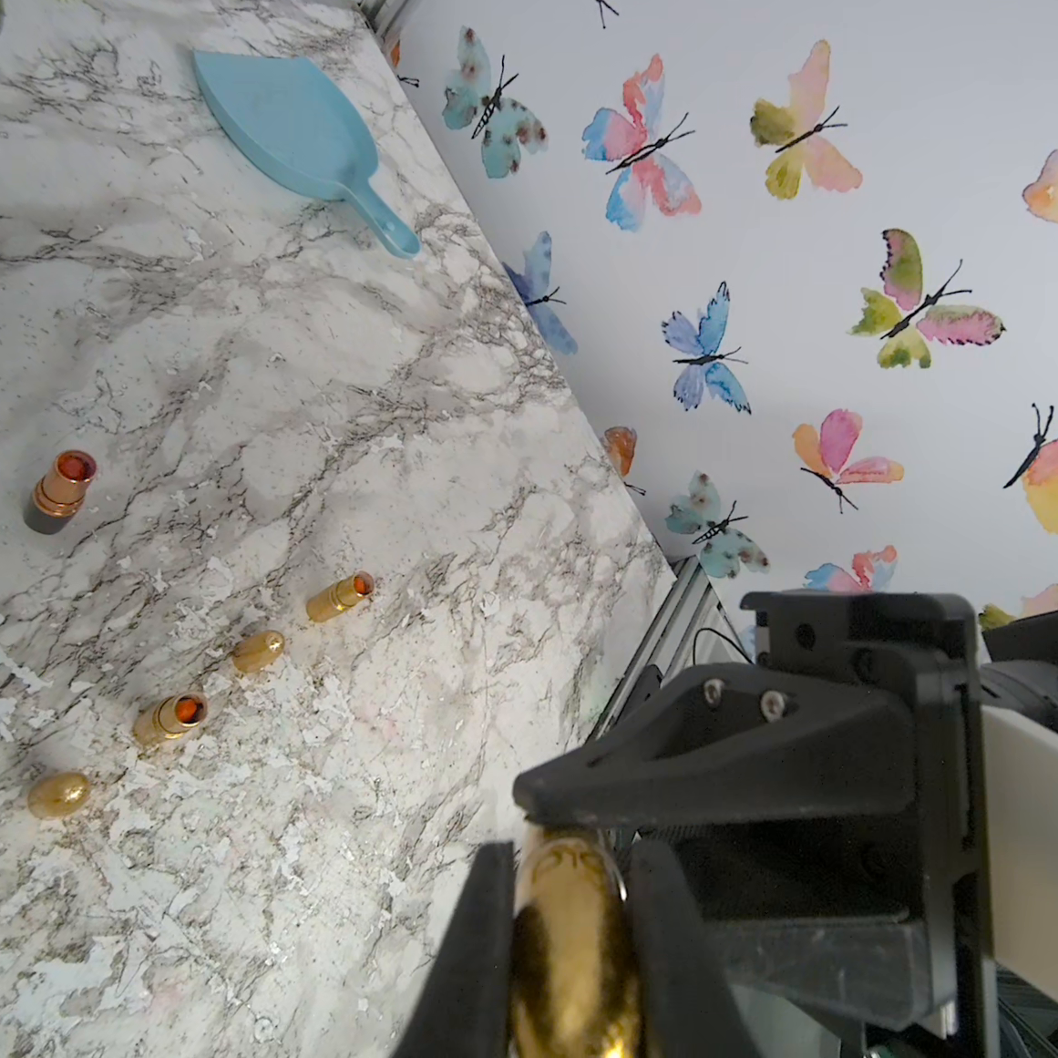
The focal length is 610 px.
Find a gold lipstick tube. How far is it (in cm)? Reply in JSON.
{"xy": [572, 957], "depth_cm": 7.0}
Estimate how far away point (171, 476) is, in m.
0.375
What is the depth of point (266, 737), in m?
0.369
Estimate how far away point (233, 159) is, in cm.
48.1
